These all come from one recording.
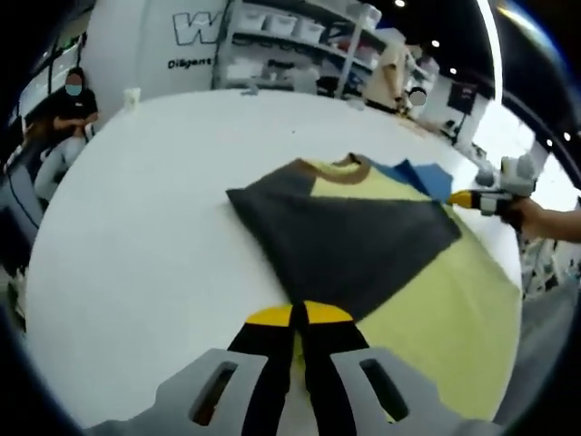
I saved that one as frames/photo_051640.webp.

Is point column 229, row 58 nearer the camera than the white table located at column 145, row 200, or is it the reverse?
white table located at column 145, row 200
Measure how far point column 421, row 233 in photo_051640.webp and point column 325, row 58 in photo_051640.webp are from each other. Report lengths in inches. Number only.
123.8
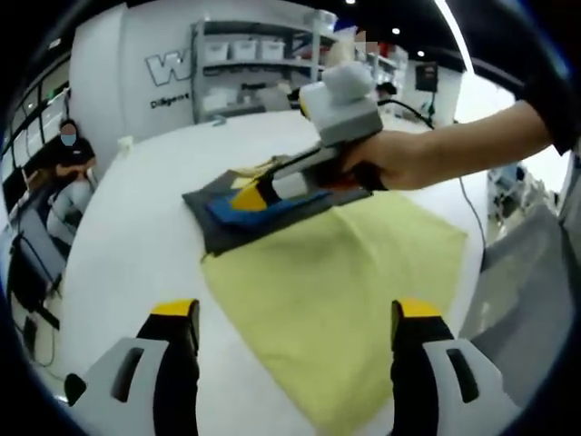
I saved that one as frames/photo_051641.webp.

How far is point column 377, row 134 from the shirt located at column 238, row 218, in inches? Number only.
7.9
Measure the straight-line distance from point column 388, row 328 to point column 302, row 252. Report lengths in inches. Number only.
5.2
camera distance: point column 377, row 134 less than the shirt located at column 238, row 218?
yes
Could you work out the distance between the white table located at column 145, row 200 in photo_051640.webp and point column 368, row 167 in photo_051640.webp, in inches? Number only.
12.3
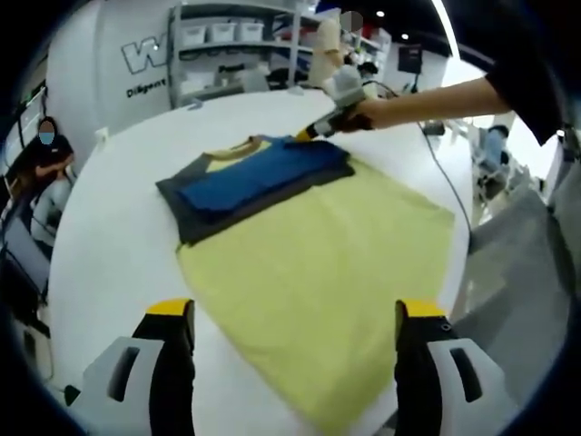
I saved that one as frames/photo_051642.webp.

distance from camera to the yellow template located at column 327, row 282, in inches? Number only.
7.3
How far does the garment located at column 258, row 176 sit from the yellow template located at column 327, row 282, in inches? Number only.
7.4
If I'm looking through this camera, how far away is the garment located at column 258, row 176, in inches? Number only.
11.4
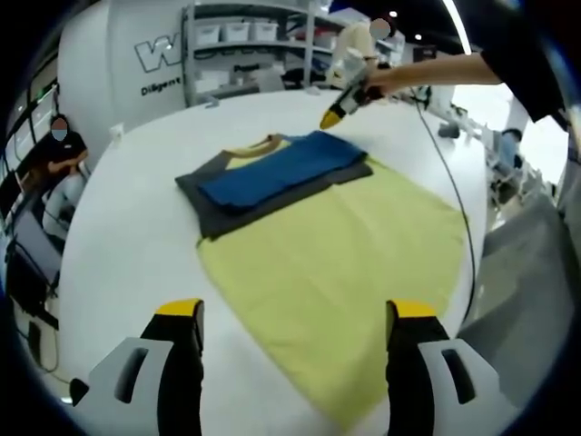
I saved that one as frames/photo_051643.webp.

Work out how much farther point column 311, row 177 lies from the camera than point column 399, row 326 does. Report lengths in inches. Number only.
8.7
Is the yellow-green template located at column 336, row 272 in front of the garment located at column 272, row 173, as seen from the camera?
yes
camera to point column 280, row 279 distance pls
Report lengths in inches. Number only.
7.2
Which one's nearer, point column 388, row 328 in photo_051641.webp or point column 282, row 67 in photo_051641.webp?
point column 388, row 328 in photo_051641.webp
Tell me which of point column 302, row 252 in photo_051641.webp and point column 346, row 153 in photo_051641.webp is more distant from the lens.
point column 302, row 252 in photo_051641.webp
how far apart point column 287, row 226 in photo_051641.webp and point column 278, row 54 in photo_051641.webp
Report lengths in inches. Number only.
96.1
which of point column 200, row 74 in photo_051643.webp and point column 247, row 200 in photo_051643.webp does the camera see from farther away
point column 200, row 74 in photo_051643.webp
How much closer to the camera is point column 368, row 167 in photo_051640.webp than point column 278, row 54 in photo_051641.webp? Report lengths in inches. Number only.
55.0
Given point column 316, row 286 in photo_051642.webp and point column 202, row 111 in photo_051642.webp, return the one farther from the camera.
point column 202, row 111 in photo_051642.webp
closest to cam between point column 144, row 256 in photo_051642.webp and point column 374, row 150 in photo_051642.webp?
point column 144, row 256 in photo_051642.webp
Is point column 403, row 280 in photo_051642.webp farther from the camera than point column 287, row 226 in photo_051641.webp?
no
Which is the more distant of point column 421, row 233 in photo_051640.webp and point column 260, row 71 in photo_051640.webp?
point column 260, row 71 in photo_051640.webp
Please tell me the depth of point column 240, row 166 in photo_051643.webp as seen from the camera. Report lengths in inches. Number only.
12.5
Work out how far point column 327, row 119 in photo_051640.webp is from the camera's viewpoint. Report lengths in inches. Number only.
20.2
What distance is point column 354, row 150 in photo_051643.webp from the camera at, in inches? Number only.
14.1
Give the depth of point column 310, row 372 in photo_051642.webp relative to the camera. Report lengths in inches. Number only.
4.8
